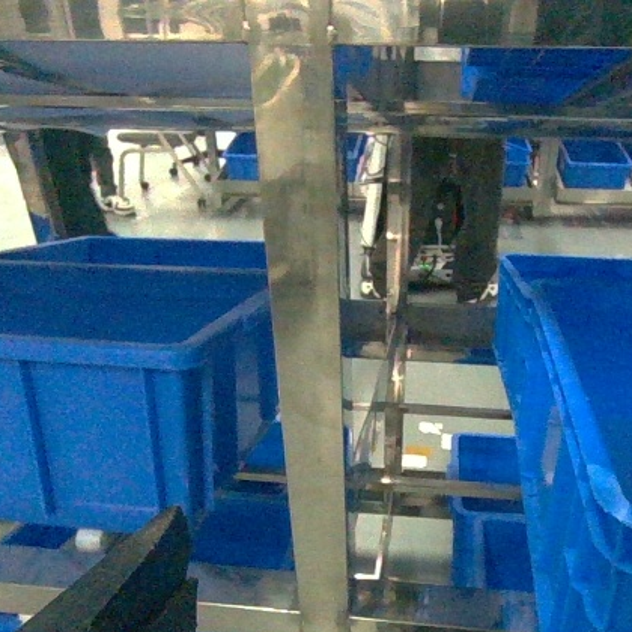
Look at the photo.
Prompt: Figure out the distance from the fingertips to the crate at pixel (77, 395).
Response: 0.443 m

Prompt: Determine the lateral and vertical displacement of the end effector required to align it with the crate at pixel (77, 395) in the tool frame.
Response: 0.246 m left, then 0.180 m down

